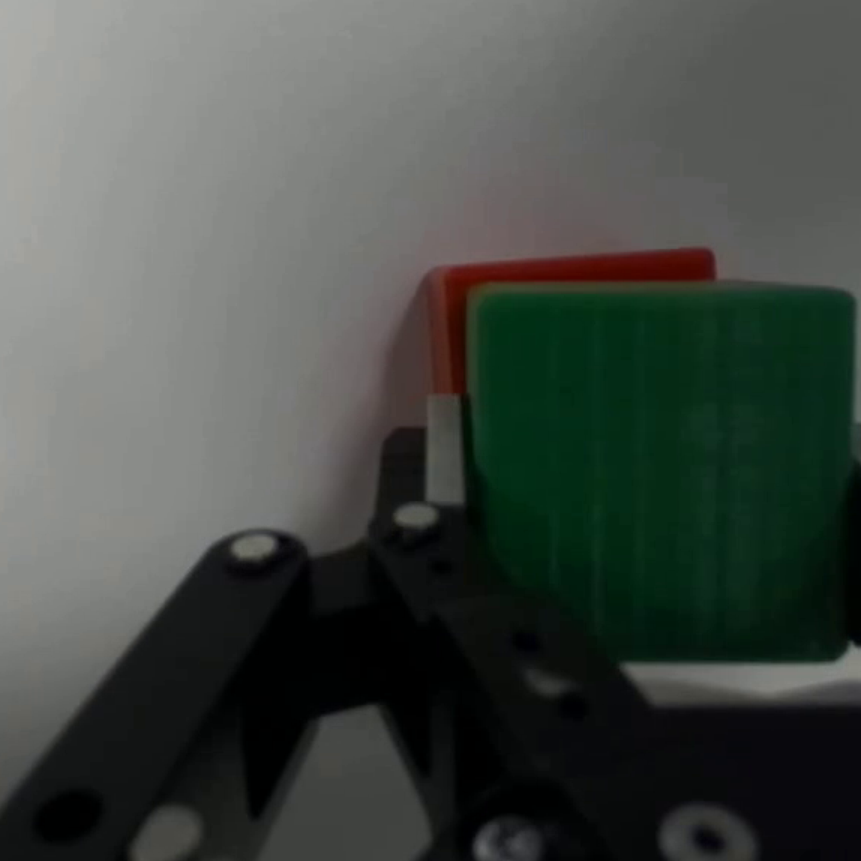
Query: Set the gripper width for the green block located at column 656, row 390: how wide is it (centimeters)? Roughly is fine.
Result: 5 cm
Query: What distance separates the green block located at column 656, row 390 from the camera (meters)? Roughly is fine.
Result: 0.14 m
